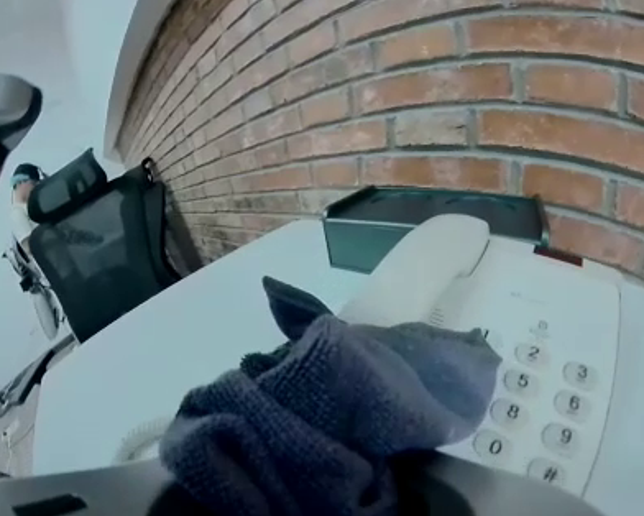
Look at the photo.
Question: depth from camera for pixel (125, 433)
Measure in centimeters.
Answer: Approximately 15.5 centimeters.

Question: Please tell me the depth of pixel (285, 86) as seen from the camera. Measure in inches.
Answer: It's about 18.2 inches away.

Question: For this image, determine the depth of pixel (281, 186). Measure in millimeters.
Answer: I'd estimate 607 millimeters.

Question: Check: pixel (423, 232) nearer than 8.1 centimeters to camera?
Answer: no

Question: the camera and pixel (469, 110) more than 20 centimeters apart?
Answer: yes

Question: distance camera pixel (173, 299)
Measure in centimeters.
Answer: About 36.8 centimeters from the camera.

